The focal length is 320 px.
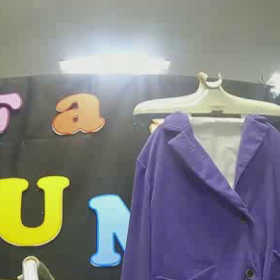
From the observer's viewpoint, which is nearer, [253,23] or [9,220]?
[9,220]

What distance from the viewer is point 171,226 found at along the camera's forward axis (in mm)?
581

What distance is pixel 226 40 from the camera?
2922mm

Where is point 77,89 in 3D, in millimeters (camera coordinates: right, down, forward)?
(-278, -281, 1438)

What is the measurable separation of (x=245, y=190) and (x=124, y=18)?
8.190 feet

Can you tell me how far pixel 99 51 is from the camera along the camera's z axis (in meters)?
3.161

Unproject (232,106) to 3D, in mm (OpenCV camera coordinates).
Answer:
(221, -103, 746)

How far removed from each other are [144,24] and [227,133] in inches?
93.68

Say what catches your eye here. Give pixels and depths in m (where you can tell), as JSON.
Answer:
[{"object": "purple jacket", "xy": [220, 244], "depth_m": 0.563}, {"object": "pale hanger", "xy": [211, 100]}]

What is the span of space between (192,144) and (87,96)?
866mm

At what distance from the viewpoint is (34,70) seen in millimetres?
3408

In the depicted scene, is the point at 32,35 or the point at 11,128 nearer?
the point at 11,128

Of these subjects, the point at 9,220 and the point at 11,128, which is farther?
the point at 11,128

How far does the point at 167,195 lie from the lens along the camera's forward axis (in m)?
0.610

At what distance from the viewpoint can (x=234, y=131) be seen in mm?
703

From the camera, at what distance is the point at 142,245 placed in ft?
1.879

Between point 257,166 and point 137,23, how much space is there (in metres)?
2.475

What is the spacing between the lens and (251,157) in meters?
0.638
